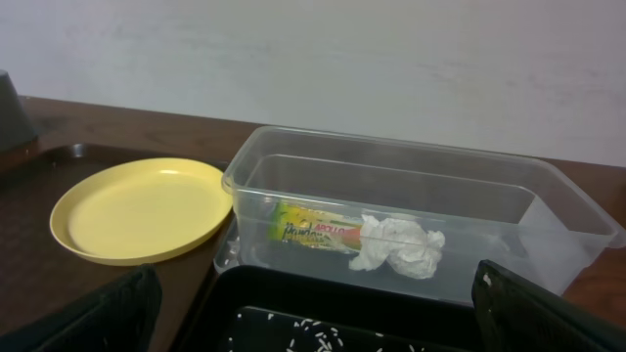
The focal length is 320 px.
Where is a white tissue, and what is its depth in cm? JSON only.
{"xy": [396, 241], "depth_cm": 25.9}
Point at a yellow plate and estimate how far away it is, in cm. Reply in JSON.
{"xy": [147, 209], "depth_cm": 36.6}
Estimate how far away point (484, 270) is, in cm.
8.8
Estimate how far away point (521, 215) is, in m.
0.354
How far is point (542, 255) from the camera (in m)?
0.248
